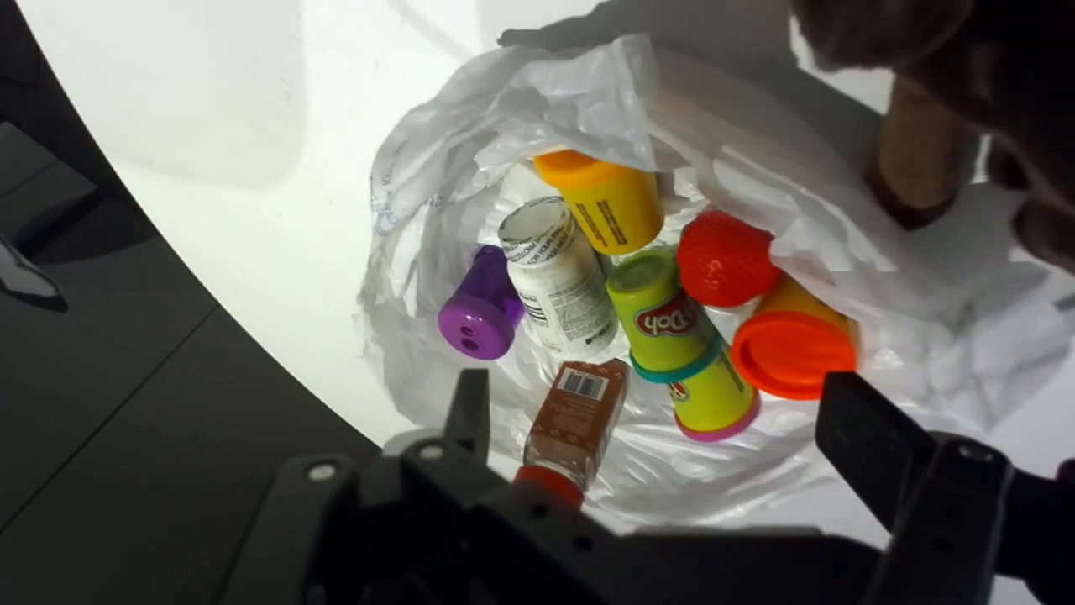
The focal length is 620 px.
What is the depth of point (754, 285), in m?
0.27
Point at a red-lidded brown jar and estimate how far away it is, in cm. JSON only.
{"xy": [579, 412], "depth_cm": 37.6}
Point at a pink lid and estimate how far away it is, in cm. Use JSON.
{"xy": [719, 434], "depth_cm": 34.0}
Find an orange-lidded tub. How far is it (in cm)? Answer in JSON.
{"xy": [793, 353], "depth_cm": 26.7}
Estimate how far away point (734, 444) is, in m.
0.38
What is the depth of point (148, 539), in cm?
192.8
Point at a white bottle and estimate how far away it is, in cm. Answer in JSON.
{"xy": [560, 286], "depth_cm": 30.9}
